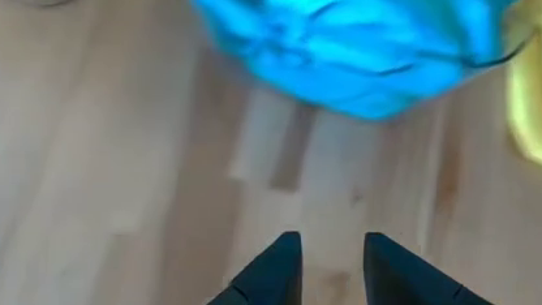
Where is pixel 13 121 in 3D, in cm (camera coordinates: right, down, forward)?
(-15.6, -1.8, 26.7)

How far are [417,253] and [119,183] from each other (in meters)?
0.190

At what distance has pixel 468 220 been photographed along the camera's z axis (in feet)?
0.874

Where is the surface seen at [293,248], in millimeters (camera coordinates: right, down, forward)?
(5, 21, 92)

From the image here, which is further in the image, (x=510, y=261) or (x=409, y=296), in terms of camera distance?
(x=510, y=261)

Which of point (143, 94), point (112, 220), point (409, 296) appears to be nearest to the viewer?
point (409, 296)

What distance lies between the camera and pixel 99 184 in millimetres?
259

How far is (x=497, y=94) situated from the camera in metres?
0.296

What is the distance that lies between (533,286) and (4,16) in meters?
0.384

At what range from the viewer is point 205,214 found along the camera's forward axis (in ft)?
0.846

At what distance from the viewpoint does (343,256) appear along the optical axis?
0.837 ft

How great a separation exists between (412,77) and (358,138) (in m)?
0.082

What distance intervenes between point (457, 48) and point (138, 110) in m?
0.190

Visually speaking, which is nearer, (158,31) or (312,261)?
(312,261)

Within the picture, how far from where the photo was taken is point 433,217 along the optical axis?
26.6 cm

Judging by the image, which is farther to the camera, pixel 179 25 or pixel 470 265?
pixel 179 25

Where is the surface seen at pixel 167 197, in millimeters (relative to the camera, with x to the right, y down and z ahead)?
(-62, 28, 259)

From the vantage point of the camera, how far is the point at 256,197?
0.862 ft

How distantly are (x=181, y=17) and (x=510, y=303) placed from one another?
285mm

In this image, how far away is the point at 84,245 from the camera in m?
0.248

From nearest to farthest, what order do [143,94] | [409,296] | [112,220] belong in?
1. [409,296]
2. [112,220]
3. [143,94]

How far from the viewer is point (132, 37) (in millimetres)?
289

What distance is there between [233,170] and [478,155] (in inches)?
6.55
